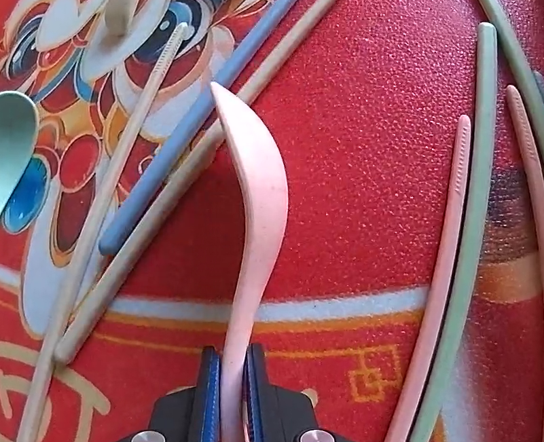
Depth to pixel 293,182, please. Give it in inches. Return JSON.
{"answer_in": 5.6}
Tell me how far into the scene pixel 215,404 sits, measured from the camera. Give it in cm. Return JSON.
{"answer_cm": 8.9}
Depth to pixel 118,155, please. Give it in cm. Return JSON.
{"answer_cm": 16.6}
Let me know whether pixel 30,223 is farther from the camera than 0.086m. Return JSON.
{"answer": true}
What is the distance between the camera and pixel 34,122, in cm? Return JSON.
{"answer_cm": 18.3}
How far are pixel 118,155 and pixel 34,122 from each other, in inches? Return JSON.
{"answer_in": 2.4}
